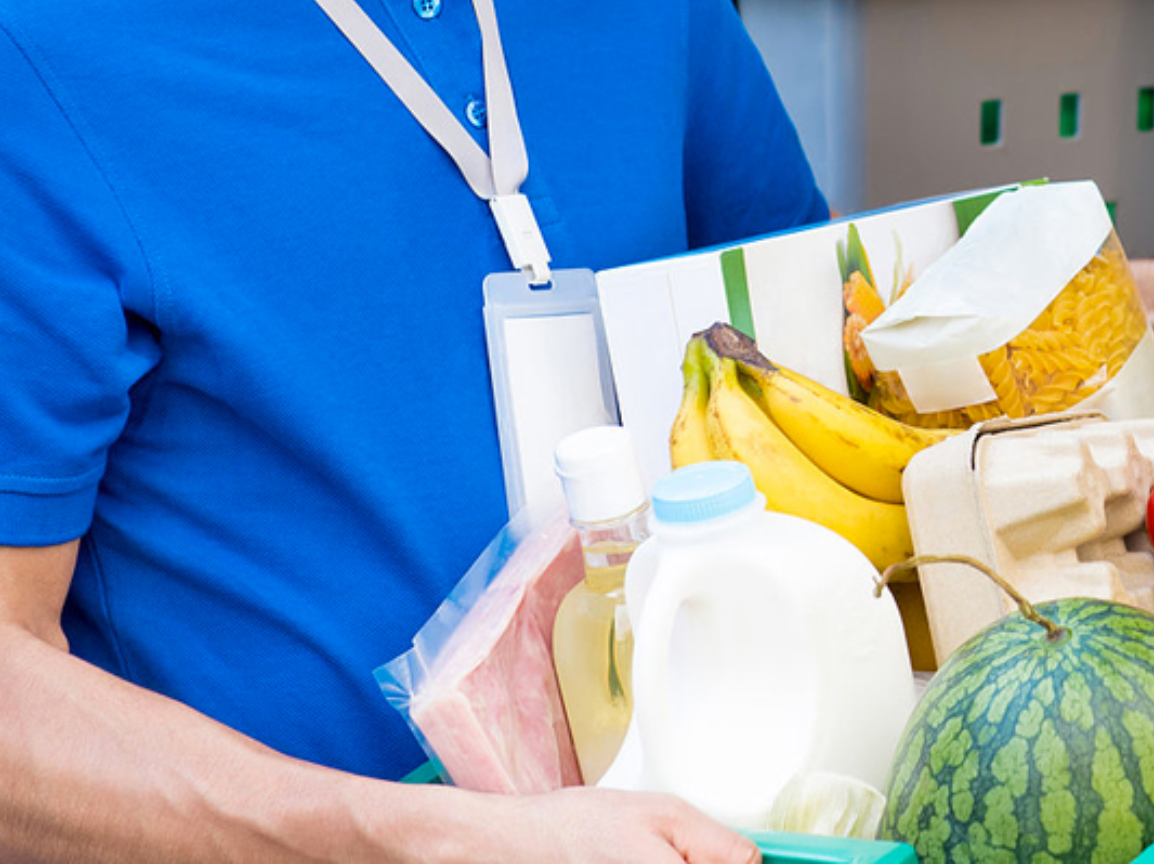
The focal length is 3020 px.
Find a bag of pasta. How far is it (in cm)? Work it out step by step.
Location: (1014, 323)
Endpoints: (847, 349), (1139, 302)
Size in the image = sqrt((1139 - 847)**2 + (349 - 302)**2) = 296 px
Actual size ~ 18.7 cm
Depth = focal length * actual size / size in the image = 3020 * 18.7 / 296 = 190.8 cm
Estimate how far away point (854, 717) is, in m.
1.533
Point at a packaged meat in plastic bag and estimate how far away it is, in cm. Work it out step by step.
Location: (496, 665)
Endpoints: (470, 789), (527, 507)
Size in the image = sqrt((527 - 470)**2 + (789 - 507)**2) = 288 px
Actual size ~ 15.3 cm
Depth = focal length * actual size / size in the image = 3020 * 15.3 / 288 = 160.4 cm
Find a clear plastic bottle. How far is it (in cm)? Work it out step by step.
Location: (598, 594)
Endpoints: (594, 778), (605, 427)
Size in the image = sqrt((605 - 594)**2 + (778 - 427)**2) = 351 px
Actual size ~ 18.9 cm
Depth = focal length * actual size / size in the image = 3020 * 18.9 / 351 = 162.6 cm
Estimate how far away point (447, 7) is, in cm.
184.2
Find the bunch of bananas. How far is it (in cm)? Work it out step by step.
Location: (800, 440)
Endpoints: (683, 364), (910, 531)
Size in the image = sqrt((910 - 683)**2 + (531 - 364)**2) = 282 px
Actual size ~ 16.8 cm
Depth = focal length * actual size / size in the image = 3020 * 16.8 / 282 = 179.9 cm
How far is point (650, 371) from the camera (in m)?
1.818
